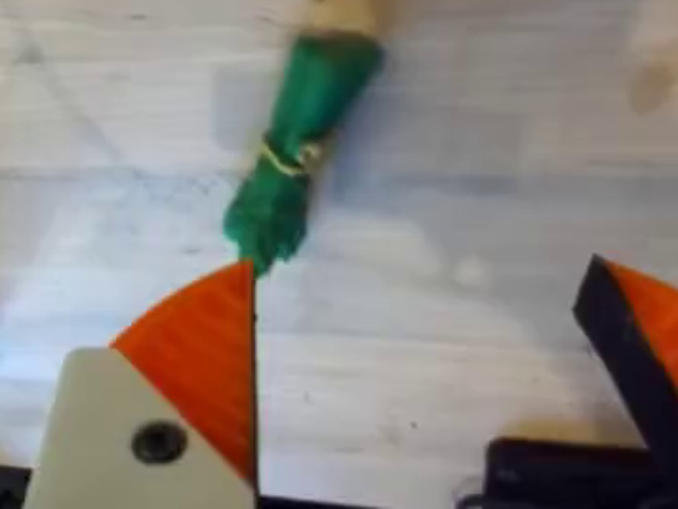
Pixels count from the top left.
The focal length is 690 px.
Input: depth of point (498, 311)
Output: roughly 293 mm
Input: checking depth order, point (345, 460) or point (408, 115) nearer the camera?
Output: point (408, 115)
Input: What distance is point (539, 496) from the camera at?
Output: roughly 327 mm
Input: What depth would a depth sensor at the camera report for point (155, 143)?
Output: roughly 271 mm
